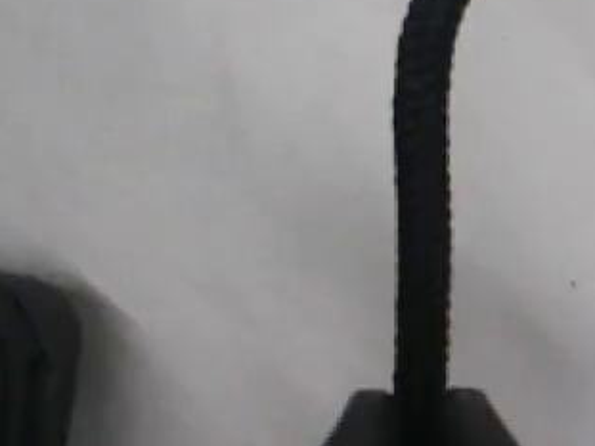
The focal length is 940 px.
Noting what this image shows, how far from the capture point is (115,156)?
0.667ft

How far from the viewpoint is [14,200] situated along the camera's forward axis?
20.6cm

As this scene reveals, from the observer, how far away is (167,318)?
202 millimetres

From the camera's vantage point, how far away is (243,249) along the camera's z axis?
200mm

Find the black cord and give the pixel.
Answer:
(423, 182)

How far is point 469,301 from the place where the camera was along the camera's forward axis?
195mm

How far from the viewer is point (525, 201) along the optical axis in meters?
0.194

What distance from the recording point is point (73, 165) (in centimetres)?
20.4

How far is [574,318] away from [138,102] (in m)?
0.102

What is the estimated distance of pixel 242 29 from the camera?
0.658 feet

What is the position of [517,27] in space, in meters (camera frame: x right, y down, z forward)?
(0.046, -0.041, 0.194)

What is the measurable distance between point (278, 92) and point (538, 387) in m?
0.083

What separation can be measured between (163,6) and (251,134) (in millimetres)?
32

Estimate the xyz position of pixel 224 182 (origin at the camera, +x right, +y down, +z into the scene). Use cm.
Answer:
(-1.5, -0.8, 20.1)

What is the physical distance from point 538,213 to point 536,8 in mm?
43
